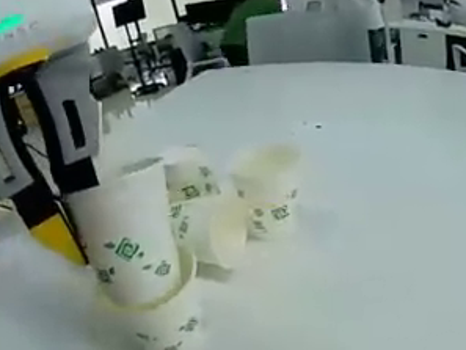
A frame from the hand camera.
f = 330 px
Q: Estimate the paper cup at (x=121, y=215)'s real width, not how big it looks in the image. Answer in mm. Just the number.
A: 54
